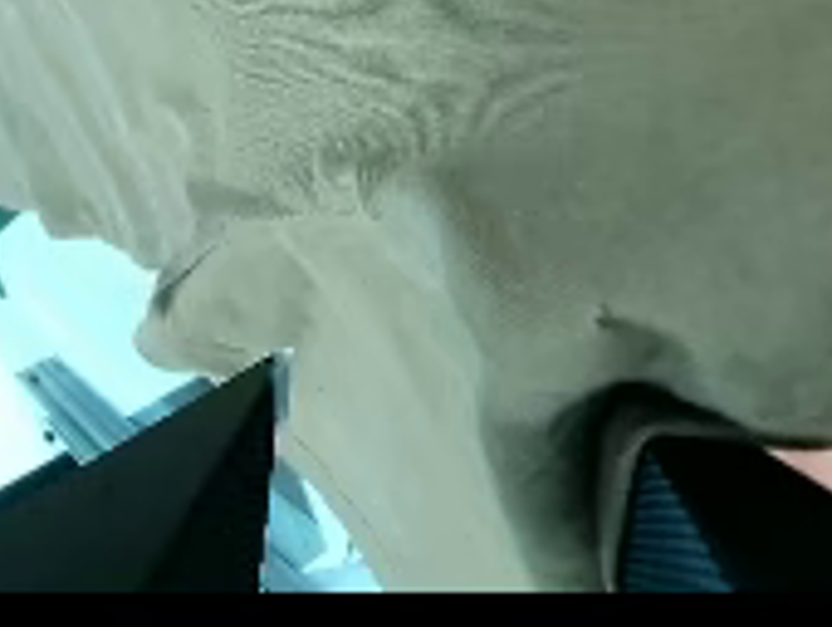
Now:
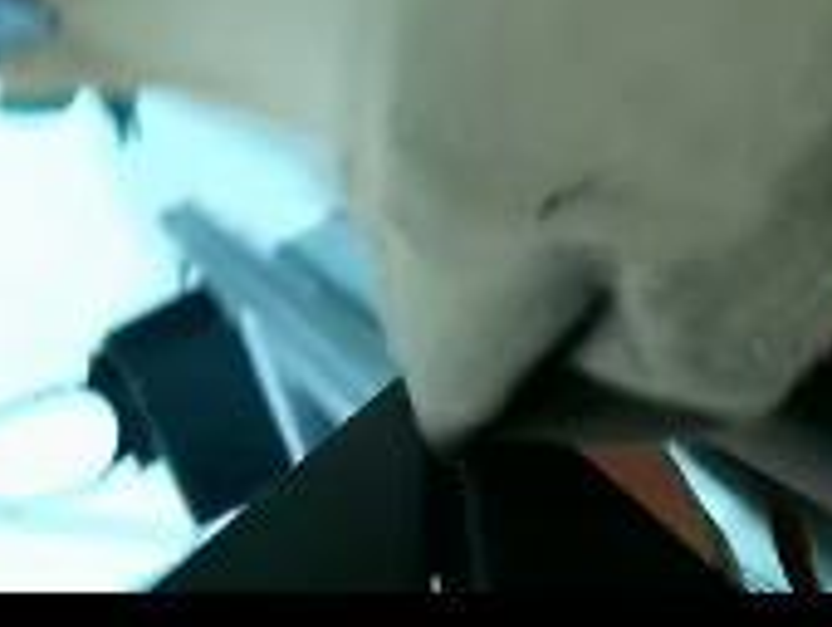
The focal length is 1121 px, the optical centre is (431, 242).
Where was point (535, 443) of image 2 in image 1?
on the gripper
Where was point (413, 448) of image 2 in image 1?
on the gripper
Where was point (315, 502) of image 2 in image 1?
on the gripper
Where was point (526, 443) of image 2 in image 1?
on the gripper
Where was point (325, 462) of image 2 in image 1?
on the gripper
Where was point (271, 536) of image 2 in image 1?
on the gripper
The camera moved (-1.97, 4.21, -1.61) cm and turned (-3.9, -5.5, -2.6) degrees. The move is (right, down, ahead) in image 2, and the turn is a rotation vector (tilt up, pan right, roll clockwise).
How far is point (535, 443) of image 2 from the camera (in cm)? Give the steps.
Same point in image 1: it moves with the camera, so can't triangulate
Depth ~ 13.2 cm
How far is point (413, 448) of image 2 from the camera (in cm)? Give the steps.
Same point in image 1: it moves with the camera, so can't triangulate
Depth ~ 13.3 cm
